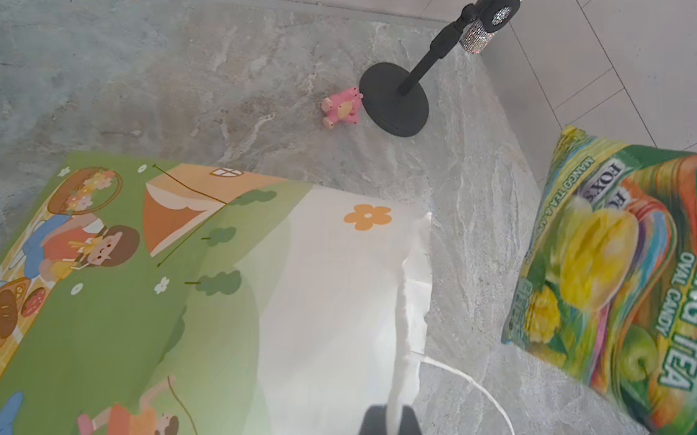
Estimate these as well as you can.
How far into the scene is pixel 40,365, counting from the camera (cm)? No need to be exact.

22

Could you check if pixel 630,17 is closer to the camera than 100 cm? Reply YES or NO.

YES.

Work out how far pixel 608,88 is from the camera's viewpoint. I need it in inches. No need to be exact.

25

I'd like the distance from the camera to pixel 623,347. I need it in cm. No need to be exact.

19

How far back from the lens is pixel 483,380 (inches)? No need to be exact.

20

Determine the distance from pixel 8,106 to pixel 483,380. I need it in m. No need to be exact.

0.56

